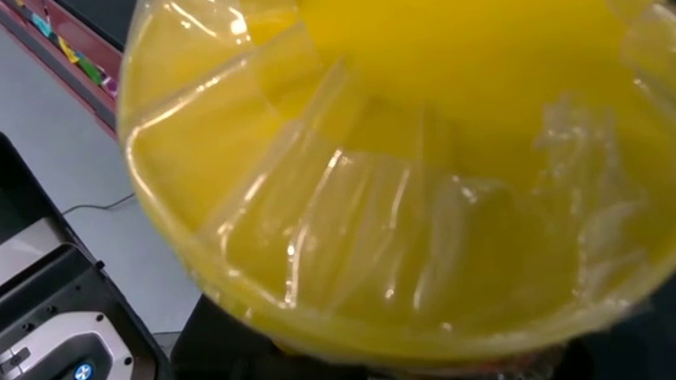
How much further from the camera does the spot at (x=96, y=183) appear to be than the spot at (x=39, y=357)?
1.05 m
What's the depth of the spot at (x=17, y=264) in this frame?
0.44 m
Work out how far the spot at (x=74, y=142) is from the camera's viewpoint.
1.53 m
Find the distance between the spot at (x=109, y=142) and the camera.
1.52 m
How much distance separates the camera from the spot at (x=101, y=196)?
1.42 m
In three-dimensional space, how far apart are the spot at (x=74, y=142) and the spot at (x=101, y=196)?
0.29 m
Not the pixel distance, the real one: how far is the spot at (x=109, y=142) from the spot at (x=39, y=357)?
1.31 m
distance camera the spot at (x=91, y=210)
1.42 m
